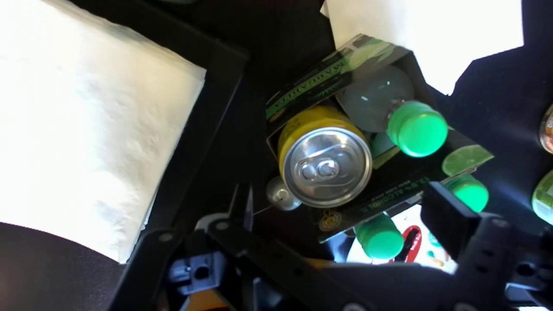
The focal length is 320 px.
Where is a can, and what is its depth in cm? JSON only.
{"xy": [325, 160], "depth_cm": 19.2}
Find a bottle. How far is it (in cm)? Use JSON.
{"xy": [379, 105], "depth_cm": 22.4}
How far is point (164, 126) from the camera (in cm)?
23.1
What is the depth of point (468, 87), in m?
0.330
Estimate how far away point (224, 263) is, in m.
0.114
